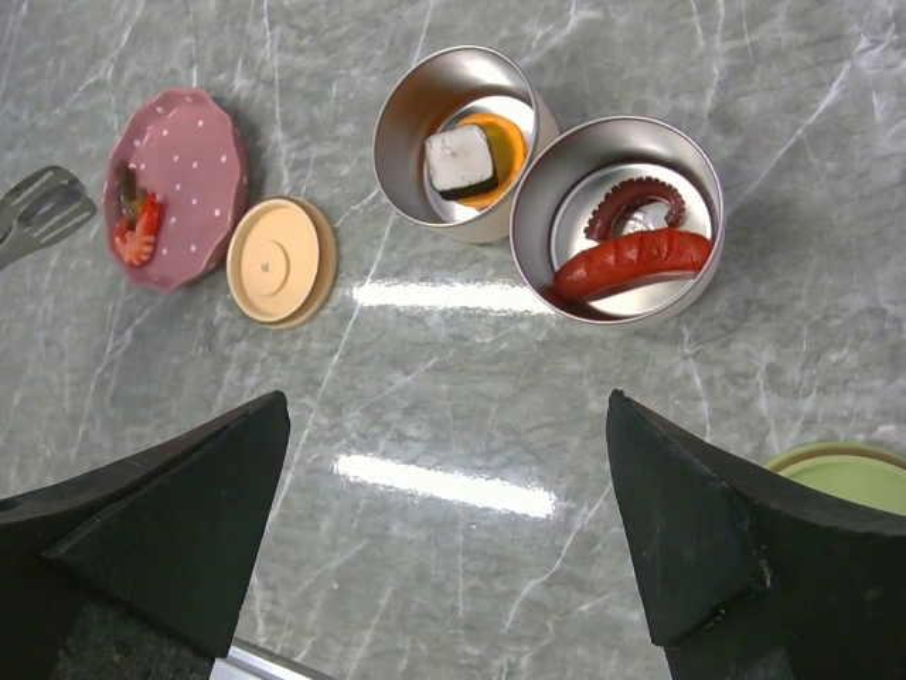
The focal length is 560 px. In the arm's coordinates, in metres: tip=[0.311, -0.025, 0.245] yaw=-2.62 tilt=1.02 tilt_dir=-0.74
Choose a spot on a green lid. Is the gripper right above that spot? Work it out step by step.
Green lid: at (867, 475)
Spot straight below the gripper: (620, 388)
Offset right in the image ~ 0.130 m
Offset up in the image ~ -0.045 m
Image right, in the arm's axes = (cos(yaw), sin(yaw)) = (cos(-2.62), sin(-2.62)) = (-0.867, -0.498)
Image up, in the arm's axes = (-sin(yaw), cos(yaw)) = (0.498, -0.867)
Move = offset right * image right + offset up * image up = 0.130 * (-0.867, -0.498) + (-0.045) * (0.498, -0.867) = (-0.135, -0.026) m
New position = tip + move = (0.311, -0.025) + (-0.135, -0.026) = (0.176, -0.051) m
Distance to move = sqrt((-0.135)**2 + (-0.026)**2) = 0.137 m
Lined up (within 0.02 m)? 0.137 >= 0.02, so no
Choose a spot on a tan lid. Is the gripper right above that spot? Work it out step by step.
Tan lid: at (275, 258)
Spot straight below the gripper: (620, 388)
Offset right in the image ~ -0.284 m
Offset up in the image ~ 0.108 m
Image right, in the arm's axes = (cos(yaw), sin(yaw)) = (cos(-2.62), sin(-2.62)) = (-0.867, -0.498)
Image up, in the arm's axes = (-sin(yaw), cos(yaw)) = (0.498, -0.867)
Move = offset right * image right + offset up * image up = -0.284 * (-0.867, -0.498) + 0.108 * (0.498, -0.867) = (0.300, 0.048) m
New position = tip + move = (0.311, -0.025) + (0.300, 0.048) = (0.611, 0.023) m
Distance to move = sqrt(0.300**2 + 0.048**2) = 0.304 m
Lined up (within 0.02 m)? 0.304 >= 0.02, so no
